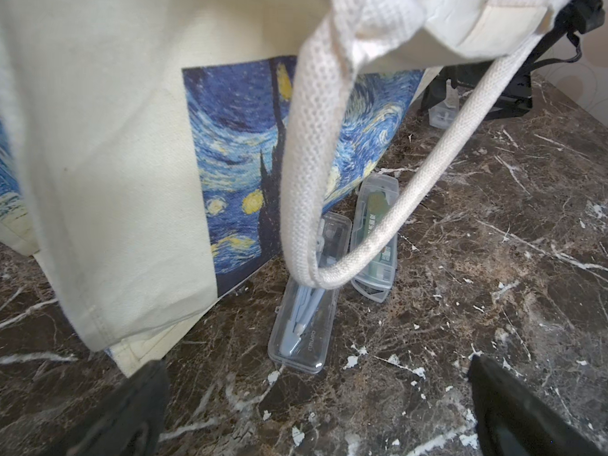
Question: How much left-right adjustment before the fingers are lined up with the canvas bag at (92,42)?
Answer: Probably 5.8 cm to the left.

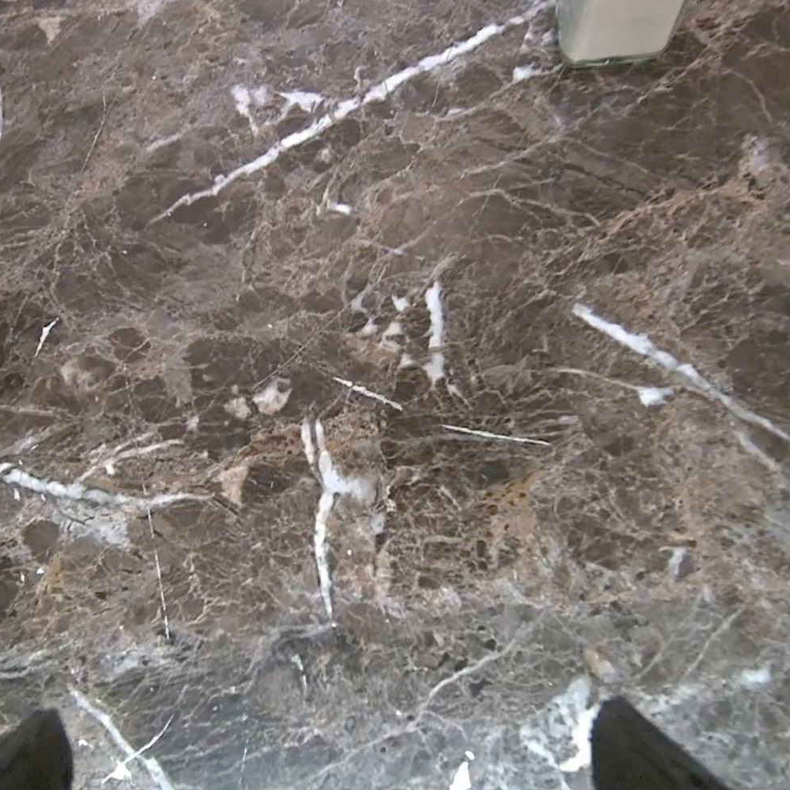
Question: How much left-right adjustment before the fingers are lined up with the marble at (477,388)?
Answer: Probably 5.7 cm to the right.

